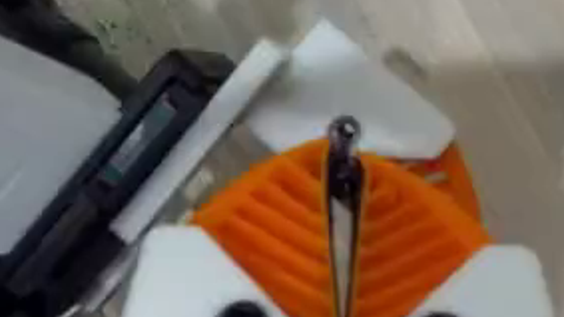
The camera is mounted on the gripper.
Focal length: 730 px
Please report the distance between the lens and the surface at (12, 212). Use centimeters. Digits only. 21.1
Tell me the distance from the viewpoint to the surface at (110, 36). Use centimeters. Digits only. 41.8
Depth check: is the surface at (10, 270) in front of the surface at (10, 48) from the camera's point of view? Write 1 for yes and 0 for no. 0
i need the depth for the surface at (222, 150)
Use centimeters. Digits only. 41.0
